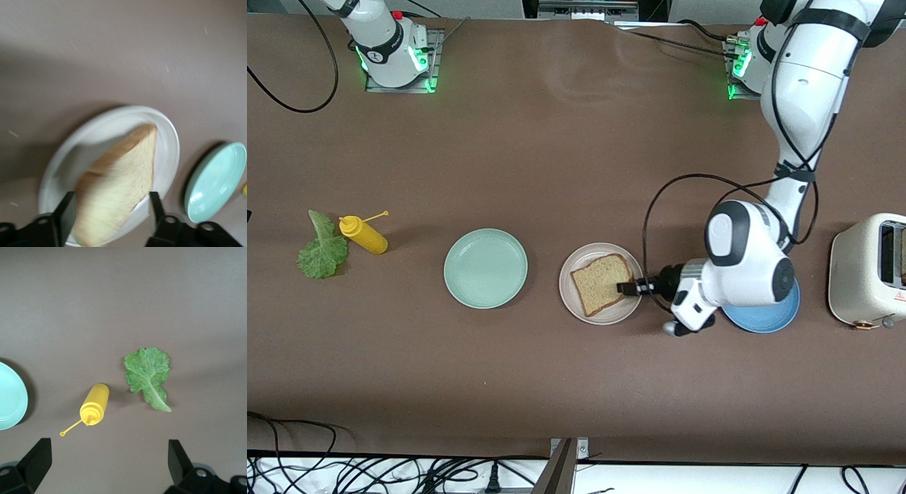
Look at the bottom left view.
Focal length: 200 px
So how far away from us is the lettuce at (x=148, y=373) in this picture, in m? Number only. 0.489
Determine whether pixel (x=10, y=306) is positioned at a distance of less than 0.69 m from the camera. Yes
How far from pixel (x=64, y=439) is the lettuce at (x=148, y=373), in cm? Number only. 30.6
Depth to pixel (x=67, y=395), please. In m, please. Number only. 0.533
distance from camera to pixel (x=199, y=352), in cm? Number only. 49.3
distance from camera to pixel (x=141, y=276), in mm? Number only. 458
